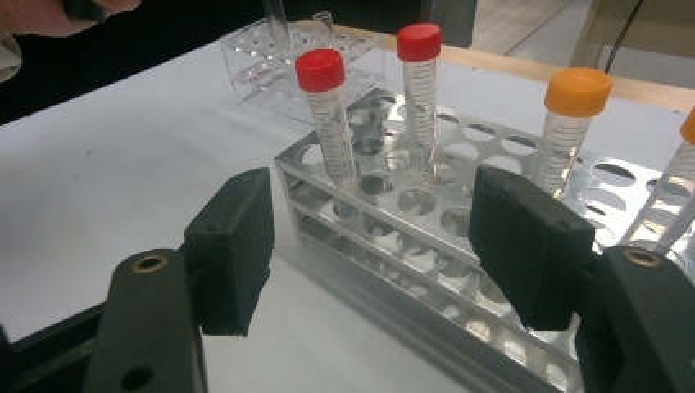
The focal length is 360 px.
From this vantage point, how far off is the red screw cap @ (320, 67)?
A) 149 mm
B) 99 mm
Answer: A) 149 mm
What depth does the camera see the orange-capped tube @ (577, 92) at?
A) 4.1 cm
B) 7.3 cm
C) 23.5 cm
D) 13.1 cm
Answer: D) 13.1 cm
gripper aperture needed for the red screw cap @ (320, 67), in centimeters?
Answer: 2.0 cm
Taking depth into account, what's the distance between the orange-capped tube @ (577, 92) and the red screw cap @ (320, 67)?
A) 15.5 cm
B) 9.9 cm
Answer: B) 9.9 cm
